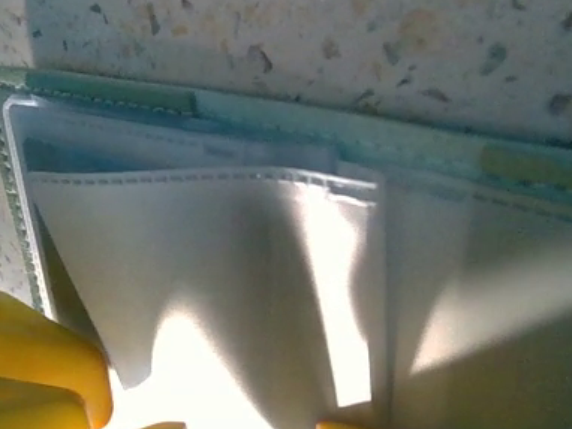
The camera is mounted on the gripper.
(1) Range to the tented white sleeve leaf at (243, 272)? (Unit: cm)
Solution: 8.5 cm
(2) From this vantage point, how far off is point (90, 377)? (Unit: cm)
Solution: 11.0 cm
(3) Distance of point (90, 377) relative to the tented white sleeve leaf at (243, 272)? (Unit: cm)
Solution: 4.6 cm
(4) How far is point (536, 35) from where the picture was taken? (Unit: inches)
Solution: 2.3 in
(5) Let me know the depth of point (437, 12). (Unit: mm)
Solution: 65 mm
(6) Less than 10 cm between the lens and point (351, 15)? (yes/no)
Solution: yes
